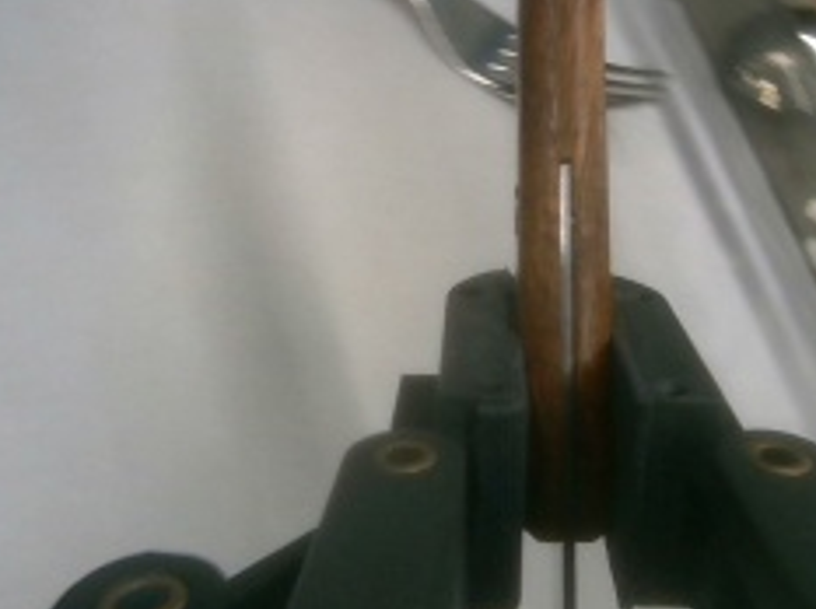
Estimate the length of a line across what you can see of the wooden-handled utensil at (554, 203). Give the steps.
Actual span ≈ 1.0 cm
Opposite edges: (520, 203), (607, 203)
Span in the image = 607 - 520 = 87 px
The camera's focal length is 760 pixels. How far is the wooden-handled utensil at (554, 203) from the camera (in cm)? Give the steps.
Depth = focal length · actual span / span in the image = 760 · 1.0 / 87 = 8.7 cm
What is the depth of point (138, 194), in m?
0.15
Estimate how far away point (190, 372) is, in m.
0.14
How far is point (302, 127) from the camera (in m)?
0.17
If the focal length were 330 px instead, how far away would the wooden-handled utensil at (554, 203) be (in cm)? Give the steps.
Depth = focal length · actual span / span in the image = 330 · 1.0 / 87 = 3.8 cm
